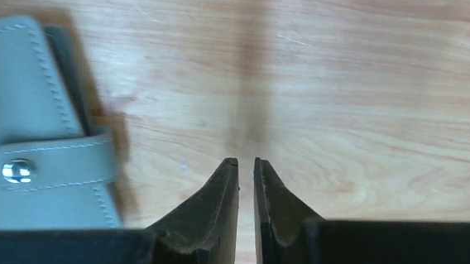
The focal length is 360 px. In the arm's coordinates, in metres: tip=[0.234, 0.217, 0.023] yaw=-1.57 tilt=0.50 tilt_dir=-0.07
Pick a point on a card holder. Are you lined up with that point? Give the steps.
Card holder: at (2, 139)
Where the gripper would land: (231, 157)
Gap right in the image ≈ -0.082 m
Gap up in the image ≈ 0.021 m
Image right, in the arm's axes = (cos(yaw), sin(yaw)) = (cos(-1.57), sin(-1.57)) = (0.001, -1.000)
Image up, in the arm's axes = (-sin(yaw), cos(yaw)) = (1.000, 0.001)
Move = gap right × image right + gap up × image up = -0.082 × (0.001, -1.000) + 0.021 × (1.000, 0.001) = (0.021, 0.082) m
New position = tip + move = (0.234, 0.217) + (0.021, 0.082) = (0.255, 0.299) m
Length of the move = √(0.021² + 0.082²) = 0.085 m
Lined up (within 0.02 m)? 0.085 ≥ 0.02, so no
